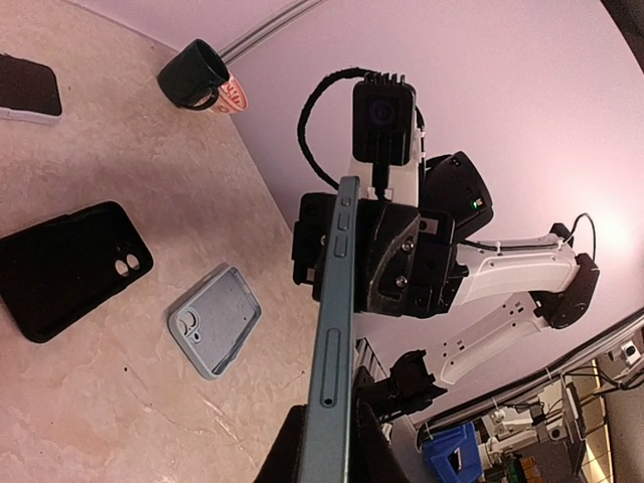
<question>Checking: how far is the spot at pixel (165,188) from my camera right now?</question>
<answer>390 millimeters</answer>
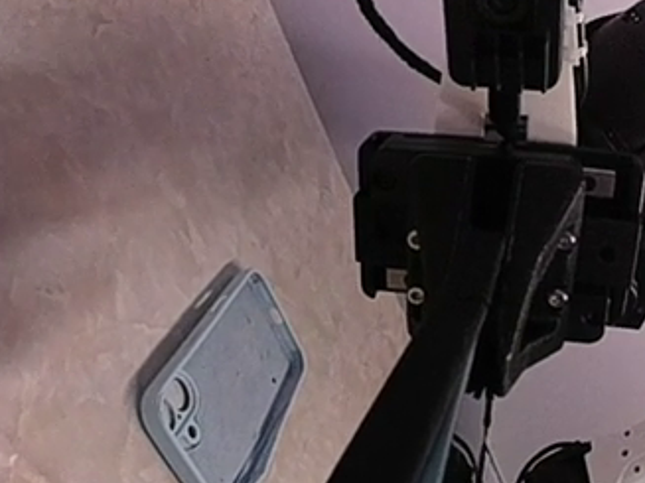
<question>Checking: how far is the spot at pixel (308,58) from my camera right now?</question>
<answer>688 millimeters</answer>
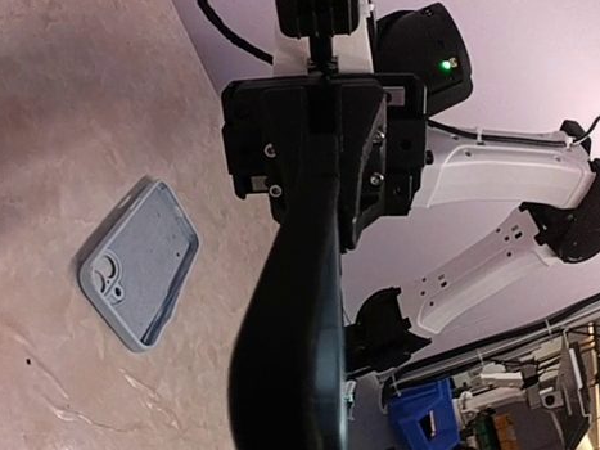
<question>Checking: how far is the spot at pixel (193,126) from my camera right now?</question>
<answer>516 millimeters</answer>
